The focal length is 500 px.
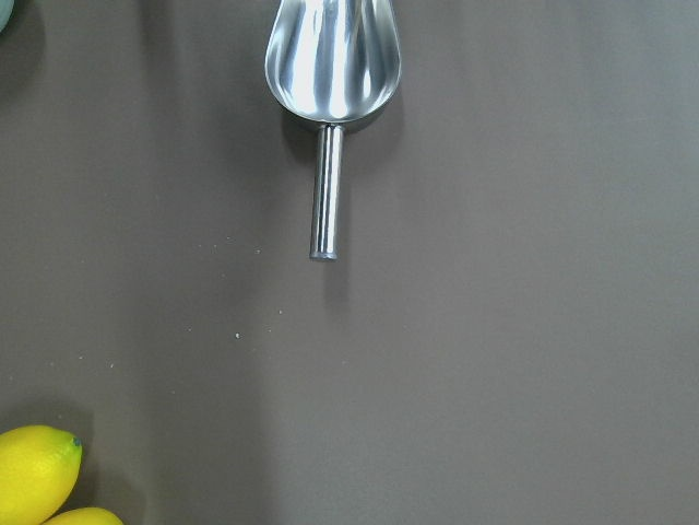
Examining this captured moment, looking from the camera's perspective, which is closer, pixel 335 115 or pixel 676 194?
pixel 335 115

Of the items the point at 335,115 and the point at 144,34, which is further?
the point at 144,34

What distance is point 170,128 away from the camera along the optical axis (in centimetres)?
39.4

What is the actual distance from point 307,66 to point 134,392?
0.275 meters

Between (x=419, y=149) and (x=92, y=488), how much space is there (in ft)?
1.171

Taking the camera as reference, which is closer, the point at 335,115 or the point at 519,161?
the point at 335,115

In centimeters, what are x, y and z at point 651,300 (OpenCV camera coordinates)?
(23.1, 3.0, 38.7)

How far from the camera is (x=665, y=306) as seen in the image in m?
0.387

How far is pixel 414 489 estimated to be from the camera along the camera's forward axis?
37.8 cm

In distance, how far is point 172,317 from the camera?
0.385 metres

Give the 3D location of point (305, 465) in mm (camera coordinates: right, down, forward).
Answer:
(-34, 153, 379)

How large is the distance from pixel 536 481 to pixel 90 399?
1.121 ft

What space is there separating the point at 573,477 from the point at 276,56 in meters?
0.380

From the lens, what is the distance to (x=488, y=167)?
15.47 inches

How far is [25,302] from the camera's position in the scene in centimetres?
38.5

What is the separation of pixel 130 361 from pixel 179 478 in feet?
0.312

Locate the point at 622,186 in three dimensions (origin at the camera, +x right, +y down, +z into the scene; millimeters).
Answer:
(211, -58, 393)

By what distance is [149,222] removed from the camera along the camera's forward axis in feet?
1.277

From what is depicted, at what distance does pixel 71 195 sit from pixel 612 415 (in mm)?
447

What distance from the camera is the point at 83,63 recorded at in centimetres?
39.7

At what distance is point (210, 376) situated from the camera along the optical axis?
38.2cm
